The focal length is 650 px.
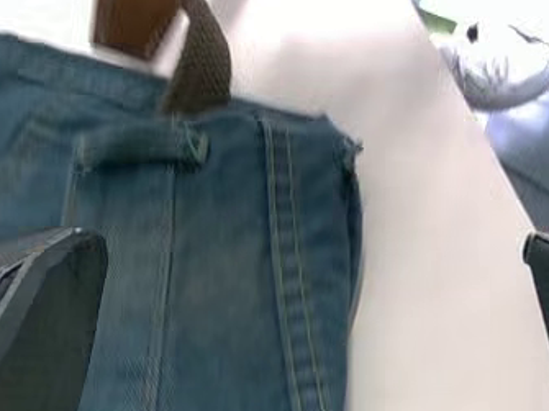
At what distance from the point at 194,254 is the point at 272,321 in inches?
1.49

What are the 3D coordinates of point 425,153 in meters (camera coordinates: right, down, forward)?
(0.071, -0.024, 0.303)

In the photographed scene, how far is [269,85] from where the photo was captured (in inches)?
12.90

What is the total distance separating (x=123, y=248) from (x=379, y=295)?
0.095 m

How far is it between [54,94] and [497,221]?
7.76 inches

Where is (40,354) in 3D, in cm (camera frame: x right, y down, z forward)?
(-2.6, 1.6, 7.0)

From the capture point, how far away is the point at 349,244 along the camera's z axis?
247 mm

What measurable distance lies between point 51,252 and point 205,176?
0.171m

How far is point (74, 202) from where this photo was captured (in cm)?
24.1

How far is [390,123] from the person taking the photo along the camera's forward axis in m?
0.317

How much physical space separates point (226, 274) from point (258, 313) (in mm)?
19

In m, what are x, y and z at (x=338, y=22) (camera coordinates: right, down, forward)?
(0.038, -0.108, 0.385)

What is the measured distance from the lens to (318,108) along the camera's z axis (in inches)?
12.53

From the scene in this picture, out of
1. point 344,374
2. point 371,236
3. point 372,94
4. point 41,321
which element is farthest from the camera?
point 372,94

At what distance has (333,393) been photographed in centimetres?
19.8

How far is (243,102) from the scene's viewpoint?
12.02 inches

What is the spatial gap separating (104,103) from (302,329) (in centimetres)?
13.4

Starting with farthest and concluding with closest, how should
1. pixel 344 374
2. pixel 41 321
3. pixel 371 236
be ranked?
pixel 371 236, pixel 344 374, pixel 41 321

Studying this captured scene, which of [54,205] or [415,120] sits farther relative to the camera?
[415,120]

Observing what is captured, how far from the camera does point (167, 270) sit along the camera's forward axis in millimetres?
223

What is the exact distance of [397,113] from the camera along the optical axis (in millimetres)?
324

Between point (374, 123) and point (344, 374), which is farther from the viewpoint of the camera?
point (374, 123)

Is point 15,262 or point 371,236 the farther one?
point 371,236
